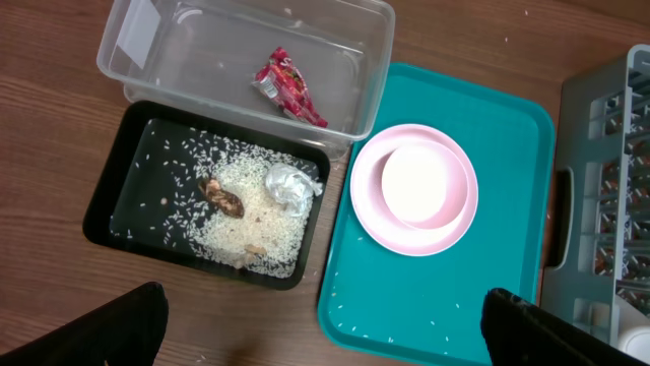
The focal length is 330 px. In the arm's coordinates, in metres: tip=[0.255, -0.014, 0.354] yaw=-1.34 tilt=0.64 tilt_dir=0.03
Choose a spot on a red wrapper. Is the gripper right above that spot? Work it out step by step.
Red wrapper: at (280, 84)
Spot straight below the gripper: (285, 251)
Gap right in the image ≈ -0.014 m
Gap up in the image ≈ 0.226 m
Image right, in the arm's axes = (cos(yaw), sin(yaw)) = (cos(-1.34), sin(-1.34)) = (0.229, -0.973)
Image up, in the arm's axes = (-sin(yaw), cos(yaw)) = (0.973, 0.229)
Move = gap right · image right + gap up · image up = -0.014 · (0.229, -0.973) + 0.226 · (0.973, 0.229) = (0.217, 0.065) m
Target = tip + move = (0.255, -0.014) + (0.217, 0.065) = (0.472, 0.051) m
Length of the move = √(0.217² + 0.065²) = 0.227 m
Lined up (within 0.02 m)? 0.227 ≥ 0.02, so no
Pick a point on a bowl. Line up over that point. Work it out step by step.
Bowl: at (423, 176)
Spot straight below the gripper: (285, 251)
Gap right in the image ≈ 0.193 m
Gap up in the image ≈ 0.107 m
Image right, in the arm's axes = (cos(yaw), sin(yaw)) = (cos(-1.34), sin(-1.34)) = (0.229, -0.973)
Image up, in the arm's axes = (-sin(yaw), cos(yaw)) = (0.973, 0.229)
Move = gap right · image right + gap up · image up = 0.193 · (0.229, -0.973) + 0.107 · (0.973, 0.229) = (0.148, -0.163) m
Target = tip + move = (0.255, -0.014) + (0.148, -0.163) = (0.403, -0.177) m
Length of the move = √(0.148² + (-0.163)²) = 0.220 m
Lined up already (within 0.02 m)? 0.220 ≥ 0.02, so no
